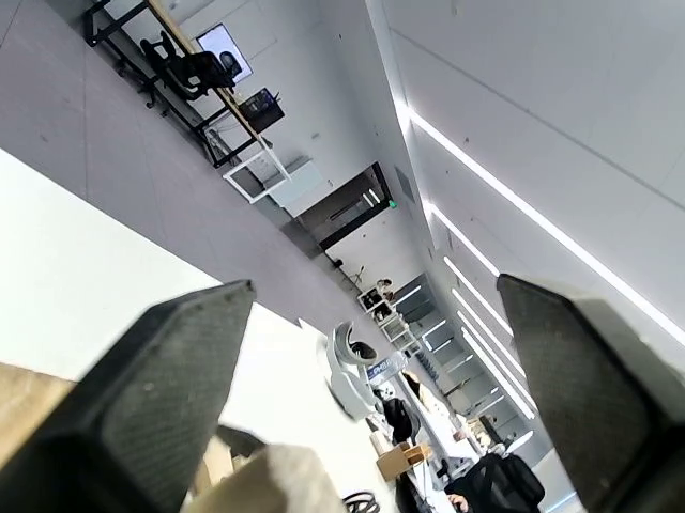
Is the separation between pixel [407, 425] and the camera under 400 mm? No.
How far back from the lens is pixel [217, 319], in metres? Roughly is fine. 0.08 m.
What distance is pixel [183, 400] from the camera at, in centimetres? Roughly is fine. 6 cm.
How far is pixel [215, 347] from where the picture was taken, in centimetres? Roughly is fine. 8 cm.
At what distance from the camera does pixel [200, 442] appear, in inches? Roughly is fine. 3 in.
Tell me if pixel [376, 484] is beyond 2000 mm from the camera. No.
